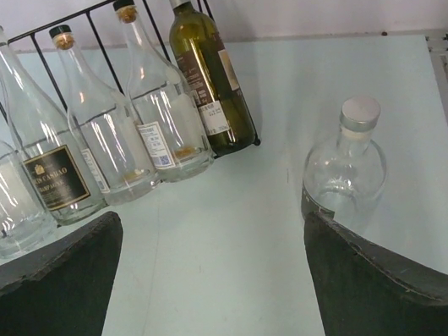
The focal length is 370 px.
the dark label at x=51, y=168 distance to camera - 500 millimetres.
the black cap at x=126, y=2 distance to camera - 478 millimetres.
the champagne-labelled bottle at x=46, y=144 distance to camera - 500 millimetres.
